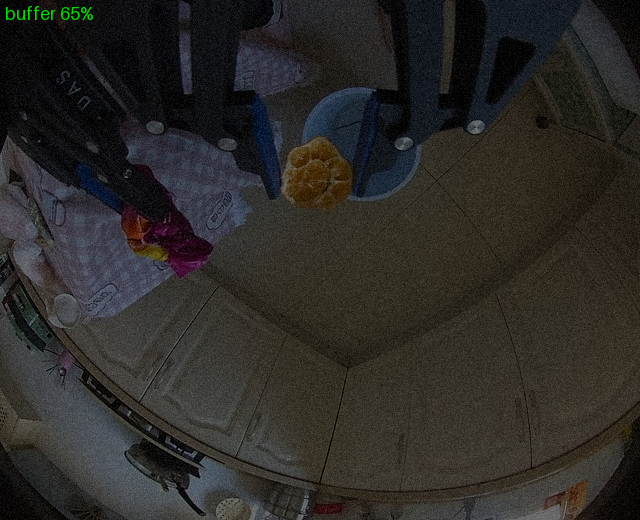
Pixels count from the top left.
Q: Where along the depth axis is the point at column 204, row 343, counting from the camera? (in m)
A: 0.899 m.
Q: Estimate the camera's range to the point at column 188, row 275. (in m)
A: 1.033 m.
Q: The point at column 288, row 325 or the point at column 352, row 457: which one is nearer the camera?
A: The point at column 352, row 457.
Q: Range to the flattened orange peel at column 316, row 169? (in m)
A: 0.114 m.
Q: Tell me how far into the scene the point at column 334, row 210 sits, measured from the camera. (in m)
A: 0.855 m.
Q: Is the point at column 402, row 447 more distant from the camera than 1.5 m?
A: No.
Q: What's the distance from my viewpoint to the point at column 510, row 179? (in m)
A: 0.615 m.
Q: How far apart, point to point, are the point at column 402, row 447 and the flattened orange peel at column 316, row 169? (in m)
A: 0.936 m.
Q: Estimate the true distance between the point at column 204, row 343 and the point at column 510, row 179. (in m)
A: 1.313 m.
